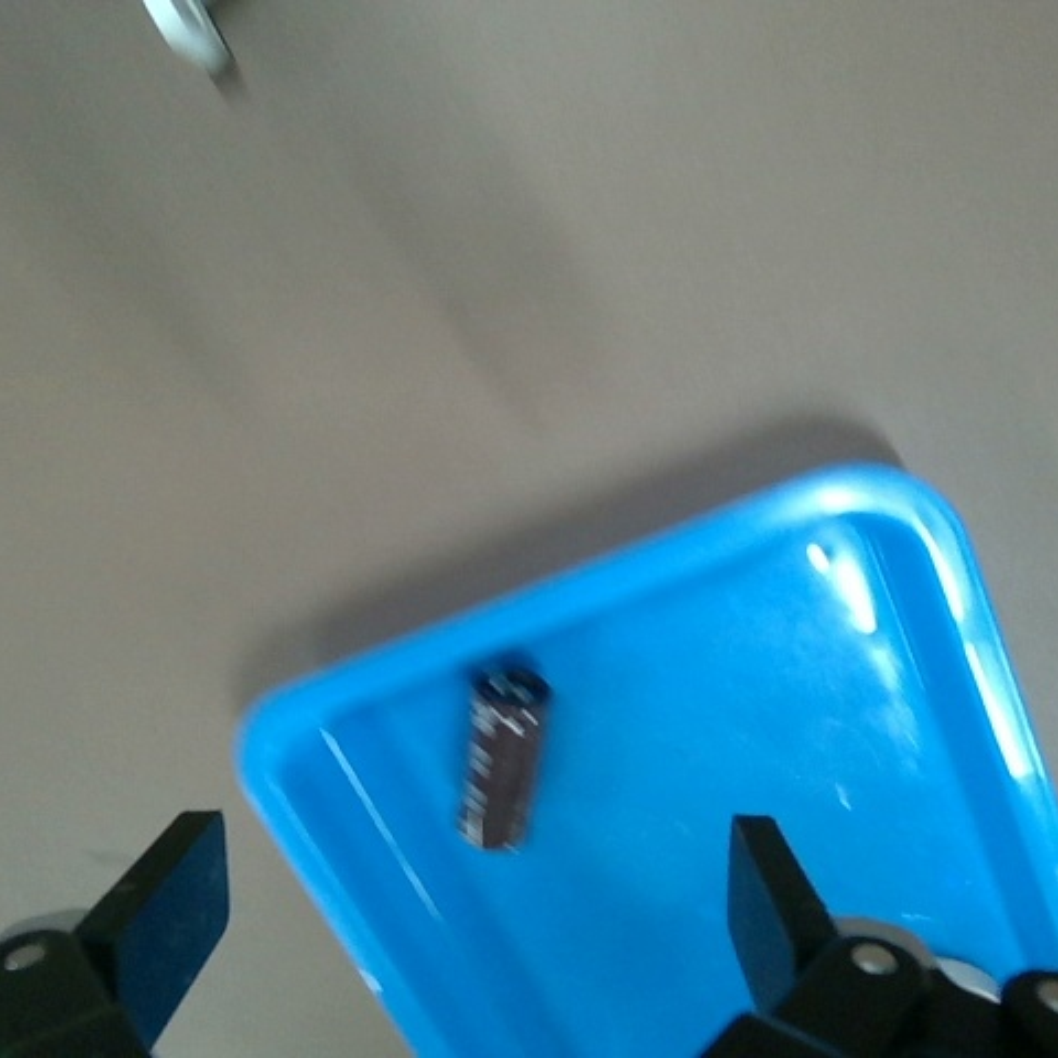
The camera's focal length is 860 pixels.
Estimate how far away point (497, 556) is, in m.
0.309
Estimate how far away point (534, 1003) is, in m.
0.375
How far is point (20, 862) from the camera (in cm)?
37.9
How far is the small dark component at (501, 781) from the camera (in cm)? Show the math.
True span ≈ 6.9 cm
Edge pixels: (495, 850), (513, 668)
Span in the image = √((513 - 495)² + (850 - 668)²) = 183 px
Depth = focal length · true span / span in the image = 860 · 6.9 / 183 = 32.4 cm
